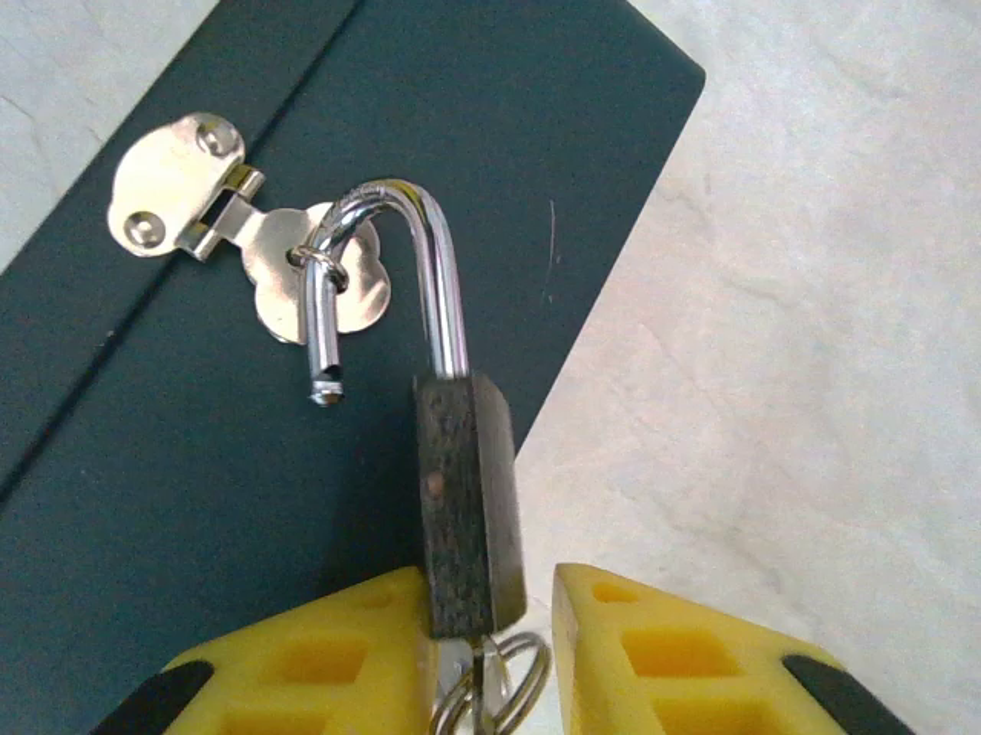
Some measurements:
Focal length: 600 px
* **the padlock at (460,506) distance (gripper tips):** 3.0 cm
